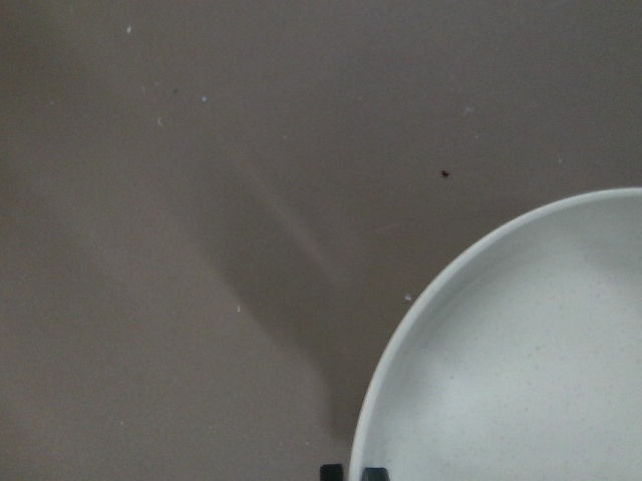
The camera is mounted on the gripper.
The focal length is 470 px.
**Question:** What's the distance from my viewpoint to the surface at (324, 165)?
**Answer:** About 0.17 m.

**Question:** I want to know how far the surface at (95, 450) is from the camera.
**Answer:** About 0.17 m.

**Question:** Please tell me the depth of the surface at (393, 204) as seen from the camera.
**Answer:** About 0.17 m.

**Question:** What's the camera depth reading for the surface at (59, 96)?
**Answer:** About 0.17 m.

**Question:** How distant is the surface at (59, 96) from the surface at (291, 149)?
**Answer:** About 0.09 m.

